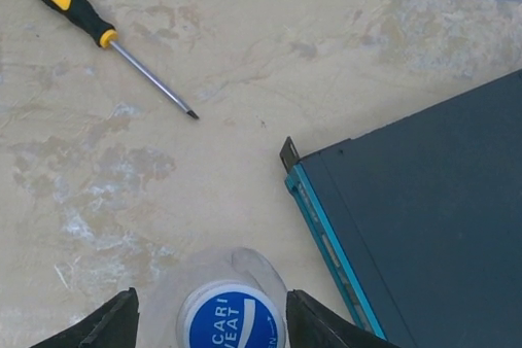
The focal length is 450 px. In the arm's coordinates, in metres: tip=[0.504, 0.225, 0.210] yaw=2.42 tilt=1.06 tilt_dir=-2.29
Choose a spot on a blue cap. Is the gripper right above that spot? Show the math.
Blue cap: pixel (231, 322)
Where the gripper would land: (211, 304)
Error right in the picture ~ 0.006 m
Error up in the picture ~ -0.007 m
Picture right, in the arm's axes = (cos(yaw), sin(yaw)) = (cos(2.42), sin(2.42)) = (-0.751, 0.661)
Picture up, in the arm's axes = (-sin(yaw), cos(yaw)) = (-0.661, -0.751)
Move = error right * picture right + error up * picture up = 0.006 * (-0.751, 0.661) + (-0.007) * (-0.661, -0.751) = (0.000, 0.009) m
New position = tip + move = (0.504, 0.225) + (0.000, 0.009) = (0.504, 0.234) m
Distance to move = sqrt(0.000**2 + 0.009**2) = 0.009 m
Lined up (within 0.02 m)? 0.009 < 0.02, so yes
